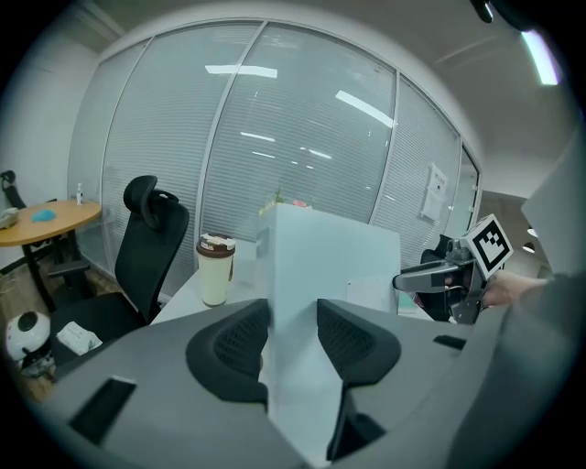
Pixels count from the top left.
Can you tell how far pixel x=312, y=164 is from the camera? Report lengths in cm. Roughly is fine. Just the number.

76

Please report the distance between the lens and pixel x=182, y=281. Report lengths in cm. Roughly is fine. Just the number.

86

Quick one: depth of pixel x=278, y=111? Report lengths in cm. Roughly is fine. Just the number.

65

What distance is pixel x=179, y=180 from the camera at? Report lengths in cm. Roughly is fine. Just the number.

68

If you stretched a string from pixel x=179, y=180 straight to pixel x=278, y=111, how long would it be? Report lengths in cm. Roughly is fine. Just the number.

72

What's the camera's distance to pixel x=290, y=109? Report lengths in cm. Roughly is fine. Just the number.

65

